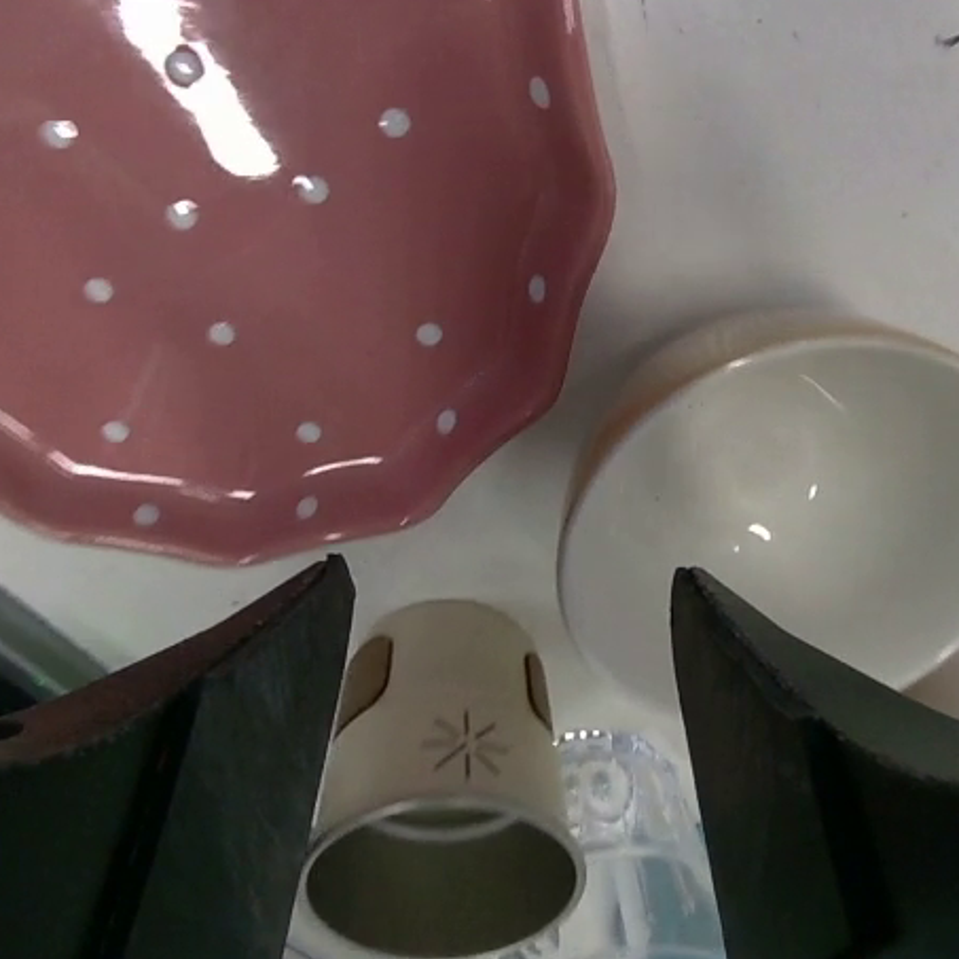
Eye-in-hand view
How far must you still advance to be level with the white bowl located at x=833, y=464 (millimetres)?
Depth-wise, along the approach, the white bowl located at x=833, y=464 lies in front of the fingers by 88 millimetres.
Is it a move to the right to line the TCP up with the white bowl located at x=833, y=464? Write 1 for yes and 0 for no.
1
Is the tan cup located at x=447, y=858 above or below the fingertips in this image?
In the image, the tan cup located at x=447, y=858 is below the fingertips.
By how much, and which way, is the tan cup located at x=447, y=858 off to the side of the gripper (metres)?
Seen from the wrist camera, the tan cup located at x=447, y=858 is offset from the fingertips by 0.024 metres to the left.
